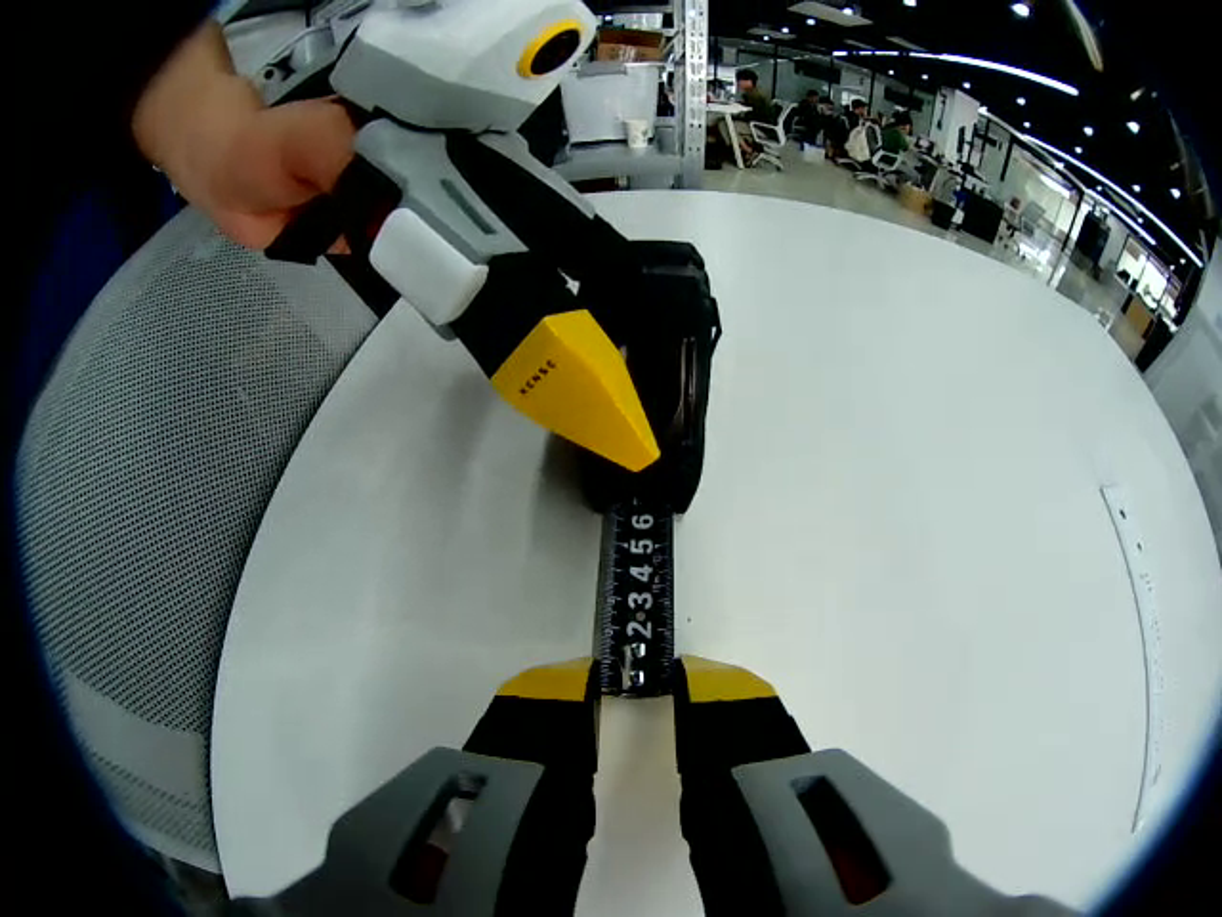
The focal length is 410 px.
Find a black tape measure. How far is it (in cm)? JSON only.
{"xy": [638, 530], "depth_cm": 14.0}
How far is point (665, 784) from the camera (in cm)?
10.1
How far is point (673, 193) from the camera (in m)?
0.408
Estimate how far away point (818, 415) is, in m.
0.187
